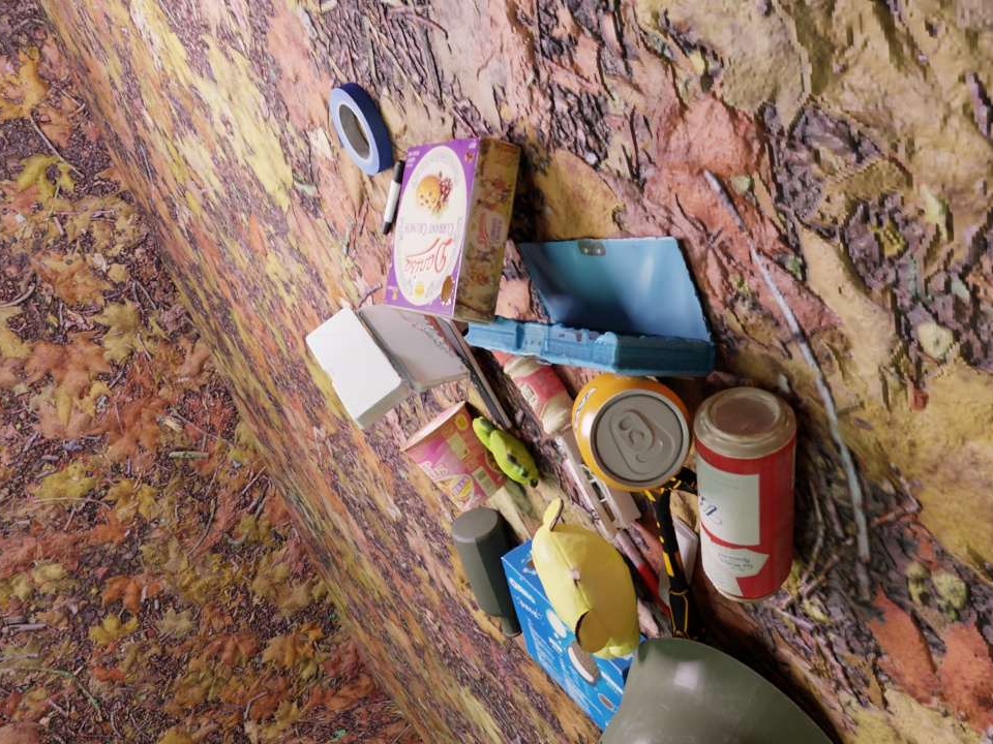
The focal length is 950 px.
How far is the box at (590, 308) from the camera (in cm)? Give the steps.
Endpoints: (467, 331), (712, 338)
Real size ~ 19.1 cm
Apparent size = sqrt((712 - 467)**2 + (338 - 331)**2) = 245 px
Distance from the camera = focal length * real size / apparent size = 950 * 19.1 / 245 = 74.1 cm
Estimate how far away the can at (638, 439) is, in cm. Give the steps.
Endpoints: (573, 430), (691, 431)
Real size ~ 8.7 cm
Apparent size = sqrt((691 - 573)**2 + (431 - 430)**2) = 118 px
Distance from the camera = focal length * real size / apparent size = 950 * 8.7 / 118 = 70.0 cm
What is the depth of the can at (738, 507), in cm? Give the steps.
Endpoints: (745, 387), (745, 601)
Real size ~ 15.2 cm
Apparent size = 601 - 387 = 214 px
Distance from the camera = focal length * real size / apparent size = 950 * 15.2 / 214 = 67.5 cm
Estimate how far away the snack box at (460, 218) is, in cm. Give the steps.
Endpoints: (466, 138), (436, 316)
Real size ~ 15.4 cm
Apparent size = sqrt((466 - 436)**2 + (316 - 138)**2) = 181 px
Distance from the camera = focal length * real size / apparent size = 950 * 15.4 / 181 = 80.8 cm
